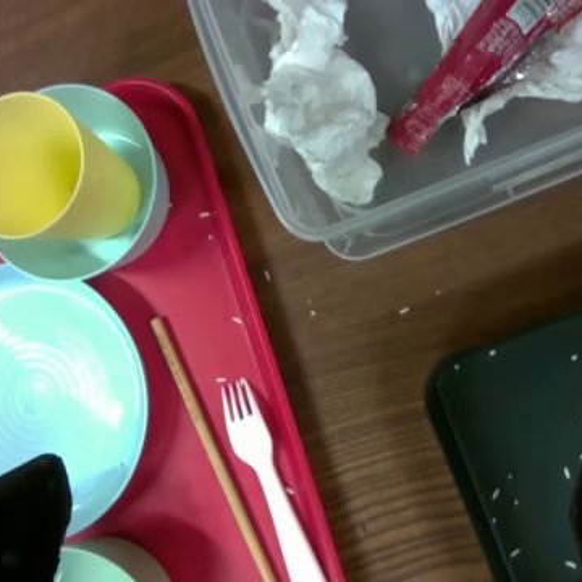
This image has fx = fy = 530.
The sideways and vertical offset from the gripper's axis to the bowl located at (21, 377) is 21 cm left and 13 cm down.
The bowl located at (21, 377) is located 33 cm from the end effector's fingertips.
